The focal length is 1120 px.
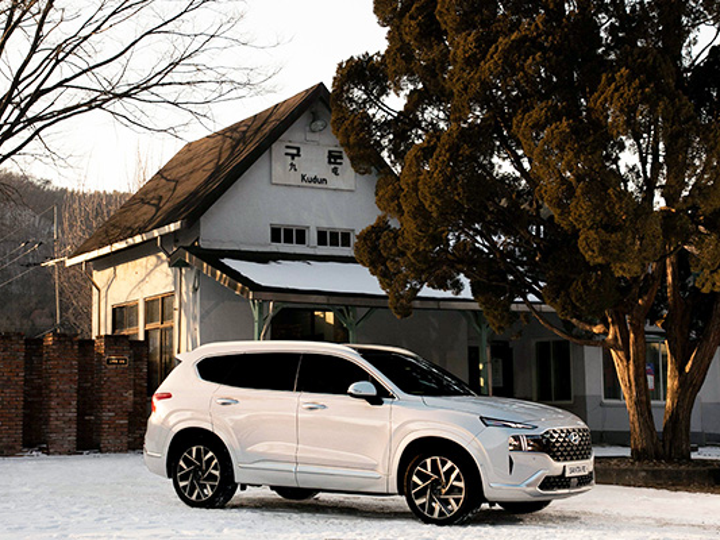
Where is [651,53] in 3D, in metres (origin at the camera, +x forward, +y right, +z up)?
(14.92, 3.90, 2.90)

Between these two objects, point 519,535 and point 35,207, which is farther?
point 35,207

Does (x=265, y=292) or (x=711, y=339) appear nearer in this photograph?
(x=711, y=339)

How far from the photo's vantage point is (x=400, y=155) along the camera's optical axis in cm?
1835

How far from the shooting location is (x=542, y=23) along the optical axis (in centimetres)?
1573

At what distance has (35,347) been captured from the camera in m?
21.8

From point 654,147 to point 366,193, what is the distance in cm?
1252

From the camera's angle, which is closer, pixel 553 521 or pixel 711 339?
pixel 553 521

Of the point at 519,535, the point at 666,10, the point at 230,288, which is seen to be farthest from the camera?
the point at 230,288

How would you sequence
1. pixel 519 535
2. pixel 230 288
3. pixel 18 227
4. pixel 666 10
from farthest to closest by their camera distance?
1. pixel 18 227
2. pixel 230 288
3. pixel 666 10
4. pixel 519 535

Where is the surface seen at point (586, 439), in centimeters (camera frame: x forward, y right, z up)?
(1112, 226, -168)

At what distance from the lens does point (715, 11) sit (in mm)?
16188

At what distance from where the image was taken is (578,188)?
14.6 metres

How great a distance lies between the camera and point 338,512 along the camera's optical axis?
11.8m

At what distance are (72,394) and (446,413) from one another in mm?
12763

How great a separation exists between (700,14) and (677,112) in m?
2.56

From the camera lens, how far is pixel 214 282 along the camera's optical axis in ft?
77.7

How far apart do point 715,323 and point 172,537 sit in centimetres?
1045

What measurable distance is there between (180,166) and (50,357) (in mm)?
9712

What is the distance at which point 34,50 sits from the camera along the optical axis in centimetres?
2654

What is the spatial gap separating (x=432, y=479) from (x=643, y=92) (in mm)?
6461

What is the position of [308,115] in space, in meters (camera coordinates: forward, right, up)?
(25.85, -1.18, 3.56)

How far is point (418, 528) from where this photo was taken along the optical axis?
10.2m
